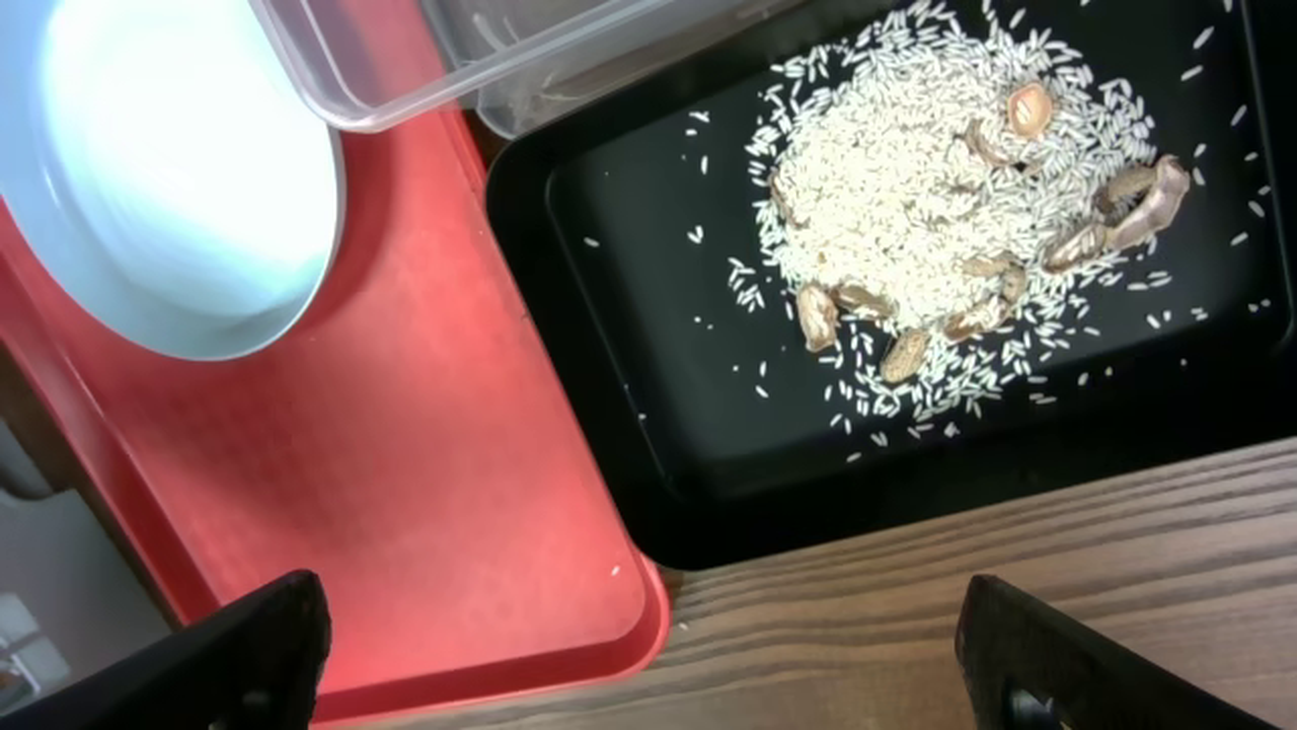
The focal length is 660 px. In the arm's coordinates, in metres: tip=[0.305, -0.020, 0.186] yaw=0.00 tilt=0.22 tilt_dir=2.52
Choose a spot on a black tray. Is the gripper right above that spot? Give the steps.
Black tray: pixel (736, 485)
Going straight down, the gripper lands at: (727, 313)
Error right in the image ≈ 0.007 m
Error up in the image ≈ -0.081 m
Image right, in the arm's axes = (cos(yaw), sin(yaw)) = (cos(0.00), sin(0.00)) = (1.000, 0.000)
Image up, in the arm's axes = (-sin(yaw), cos(yaw)) = (0.000, 1.000)
Move = error right * image right + error up * image up = 0.007 * (1.000, 0.000) + (-0.081) * (0.000, 1.000) = (0.007, -0.081) m
New position = tip + move = (0.305, -0.020) + (0.007, -0.081) = (0.312, -0.101) m
Distance to move = sqrt(0.007^2 + (-0.081)^2) = 0.081 m
Lined up (within 0.02 m)? 0.081 >= 0.02, so no
